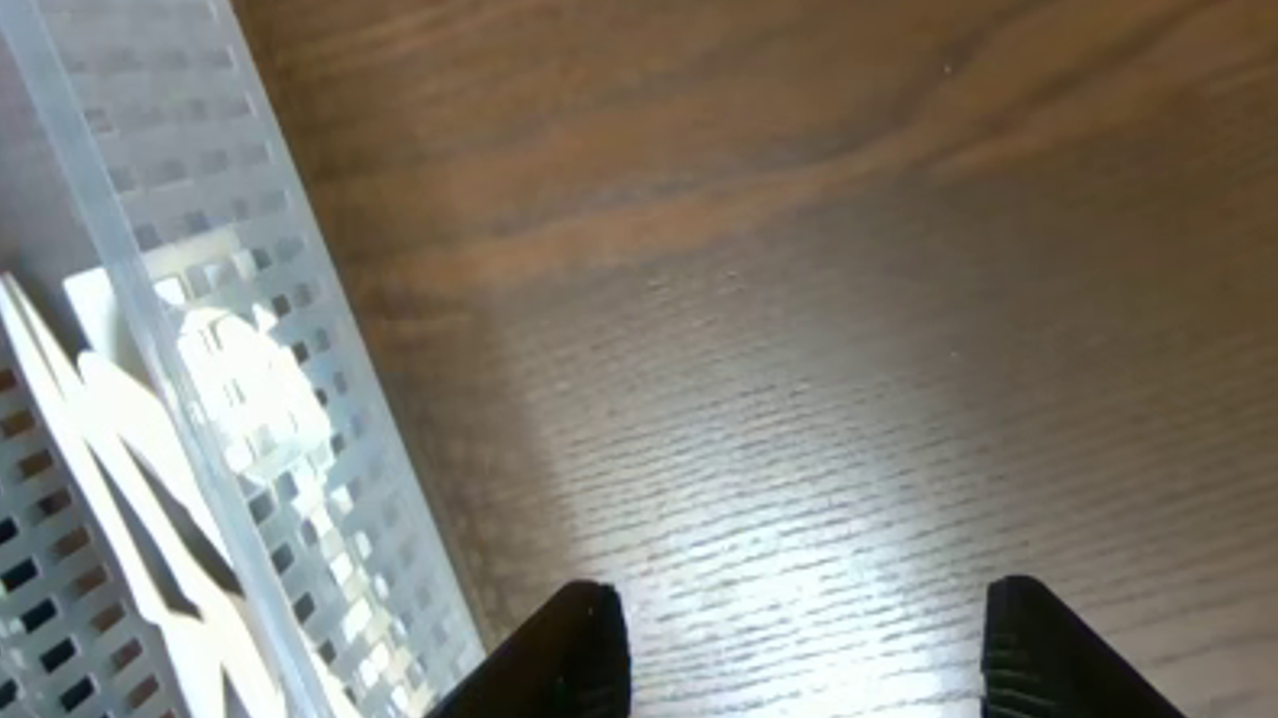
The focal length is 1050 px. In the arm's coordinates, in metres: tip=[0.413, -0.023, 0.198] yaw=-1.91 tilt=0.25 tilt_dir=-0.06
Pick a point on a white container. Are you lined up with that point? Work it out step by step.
White container: at (72, 69)
Spot straight below the gripper: (841, 260)
Gap right in the picture ≈ -0.158 m
Gap up in the picture ≈ 0.052 m
Picture right, in the arm's axes = (cos(yaw), sin(yaw)) = (cos(-1.91), sin(-1.91)) = (-0.333, -0.943)
Picture up, in the arm's axes = (-sin(yaw), cos(yaw)) = (0.943, -0.333)
Move = gap right × picture right + gap up × picture up = -0.158 × (-0.333, -0.943) + 0.052 × (0.943, -0.333) = (0.102, 0.132) m
New position = tip + move = (0.413, -0.023) + (0.102, 0.132) = (0.515, 0.109) m
Distance to move = √(0.102² + 0.132²) = 0.167 m
Lined up (within 0.02 m)? 0.167 ≥ 0.02, so no
